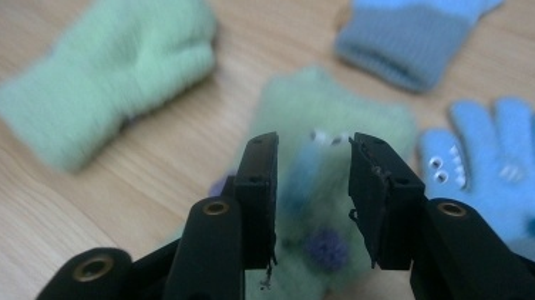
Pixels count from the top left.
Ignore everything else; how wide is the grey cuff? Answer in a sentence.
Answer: I'd estimate 5.8 cm.
